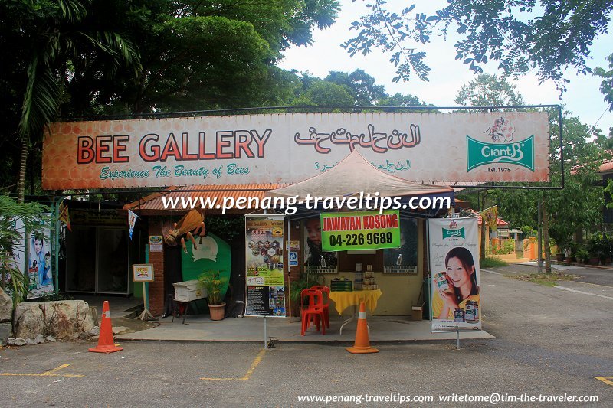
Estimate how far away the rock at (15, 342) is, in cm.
914.8
